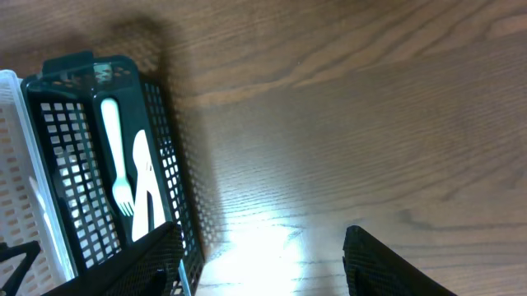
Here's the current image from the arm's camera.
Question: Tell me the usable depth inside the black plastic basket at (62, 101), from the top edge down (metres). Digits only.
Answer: 0.082

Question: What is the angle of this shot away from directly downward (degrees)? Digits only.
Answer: 10

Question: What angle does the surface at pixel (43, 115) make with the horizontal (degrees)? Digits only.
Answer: 89

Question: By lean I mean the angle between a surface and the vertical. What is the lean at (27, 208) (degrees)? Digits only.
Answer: 6

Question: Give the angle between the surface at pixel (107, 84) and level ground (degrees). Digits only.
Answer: 83

